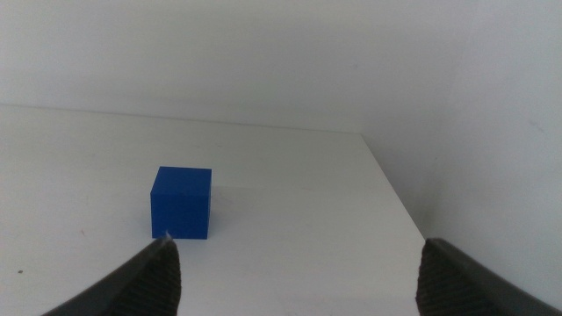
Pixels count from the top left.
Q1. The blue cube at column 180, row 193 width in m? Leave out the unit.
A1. 0.052

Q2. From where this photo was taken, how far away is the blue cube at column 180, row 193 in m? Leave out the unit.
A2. 0.362

